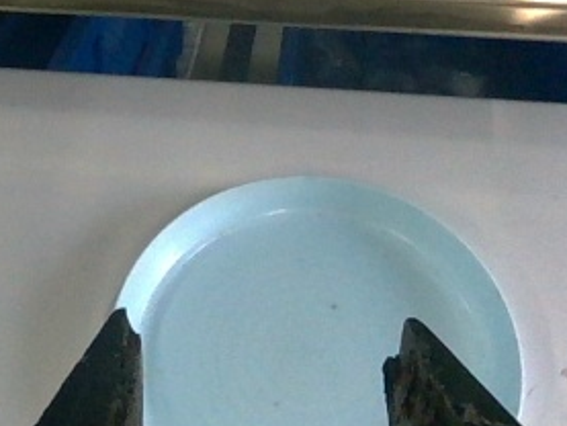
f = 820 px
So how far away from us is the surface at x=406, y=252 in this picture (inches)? 16.8
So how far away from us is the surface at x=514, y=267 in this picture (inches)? 17.1
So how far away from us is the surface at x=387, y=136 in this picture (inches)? 19.1
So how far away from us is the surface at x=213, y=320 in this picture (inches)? 15.7
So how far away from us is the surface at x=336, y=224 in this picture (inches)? 17.2
